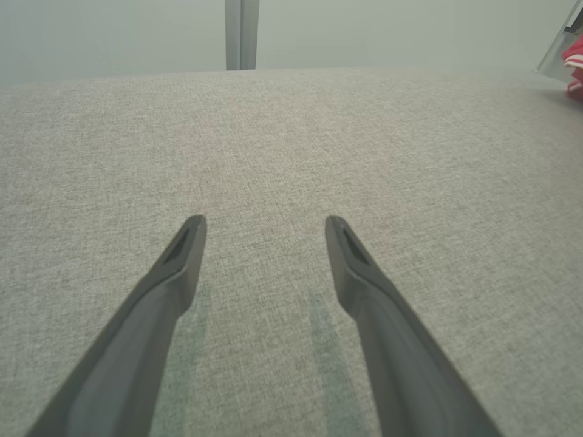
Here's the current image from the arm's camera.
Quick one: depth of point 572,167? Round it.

Maybe 24 cm.

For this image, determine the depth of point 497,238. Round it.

It's 17 cm away.

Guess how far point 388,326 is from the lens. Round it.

Estimated at 7 cm.

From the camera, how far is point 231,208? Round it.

It's roughly 15 cm from the lens.

